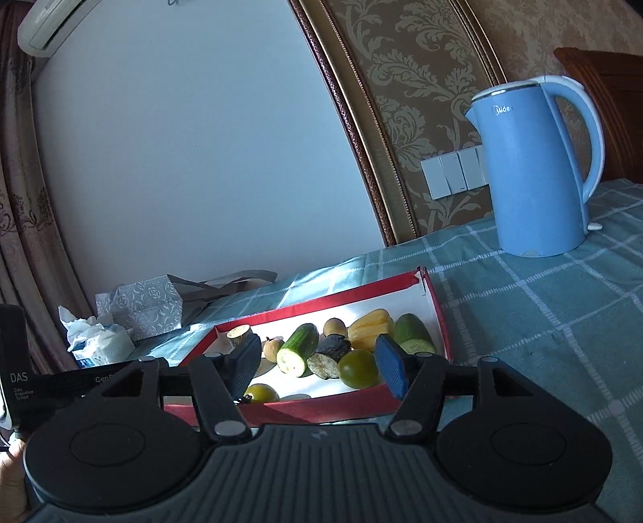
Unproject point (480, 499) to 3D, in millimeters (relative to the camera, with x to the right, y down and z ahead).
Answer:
(27, 39, 33)

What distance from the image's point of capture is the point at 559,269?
274mm

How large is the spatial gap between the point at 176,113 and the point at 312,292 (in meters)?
0.678

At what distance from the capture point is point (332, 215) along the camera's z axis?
74.1 centimetres

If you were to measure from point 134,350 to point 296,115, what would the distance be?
2.210ft

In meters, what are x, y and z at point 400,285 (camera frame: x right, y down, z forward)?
(0.102, 0.023, 0.365)

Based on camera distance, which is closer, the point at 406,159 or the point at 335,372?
the point at 335,372

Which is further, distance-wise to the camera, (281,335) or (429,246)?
(429,246)

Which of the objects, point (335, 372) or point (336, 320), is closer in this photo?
point (335, 372)

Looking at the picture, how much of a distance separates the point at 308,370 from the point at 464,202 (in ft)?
1.706

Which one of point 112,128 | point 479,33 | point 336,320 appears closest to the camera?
point 336,320

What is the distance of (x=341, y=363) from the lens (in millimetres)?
248

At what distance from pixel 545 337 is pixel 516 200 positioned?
0.208 meters

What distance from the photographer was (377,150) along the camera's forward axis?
599 millimetres

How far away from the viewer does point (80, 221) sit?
0.938 metres

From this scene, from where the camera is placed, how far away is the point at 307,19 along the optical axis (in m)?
0.518

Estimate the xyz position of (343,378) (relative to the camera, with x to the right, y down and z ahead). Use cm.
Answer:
(2.1, 9.4, 24.3)

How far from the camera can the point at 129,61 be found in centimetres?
69.8

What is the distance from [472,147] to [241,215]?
60.6 centimetres

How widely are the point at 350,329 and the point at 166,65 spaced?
0.932m

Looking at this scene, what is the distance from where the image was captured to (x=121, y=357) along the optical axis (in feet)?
1.707

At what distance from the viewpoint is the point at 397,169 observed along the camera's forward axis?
23.93 inches

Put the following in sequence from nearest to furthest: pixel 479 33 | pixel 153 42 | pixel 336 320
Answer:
pixel 336 320, pixel 479 33, pixel 153 42
